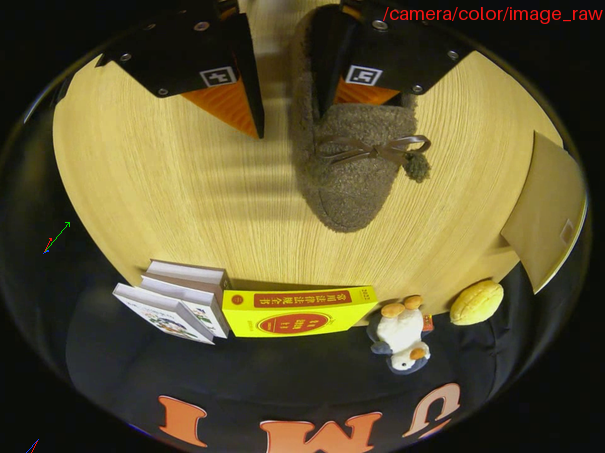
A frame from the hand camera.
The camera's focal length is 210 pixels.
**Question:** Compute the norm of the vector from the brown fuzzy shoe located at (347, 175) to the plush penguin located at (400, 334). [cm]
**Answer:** 42.4

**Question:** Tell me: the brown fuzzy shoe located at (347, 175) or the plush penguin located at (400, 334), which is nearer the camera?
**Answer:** brown fuzzy shoe

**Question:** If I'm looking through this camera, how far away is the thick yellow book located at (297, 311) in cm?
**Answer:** 30.9

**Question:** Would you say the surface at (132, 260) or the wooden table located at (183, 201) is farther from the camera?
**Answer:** surface at (132, 260)

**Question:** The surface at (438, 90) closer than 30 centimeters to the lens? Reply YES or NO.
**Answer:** YES

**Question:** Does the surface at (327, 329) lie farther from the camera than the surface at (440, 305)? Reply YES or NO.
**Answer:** NO

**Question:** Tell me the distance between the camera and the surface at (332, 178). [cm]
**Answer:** 14.2

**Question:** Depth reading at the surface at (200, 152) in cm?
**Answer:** 18.1

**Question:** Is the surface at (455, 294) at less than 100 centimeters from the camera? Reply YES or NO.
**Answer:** YES

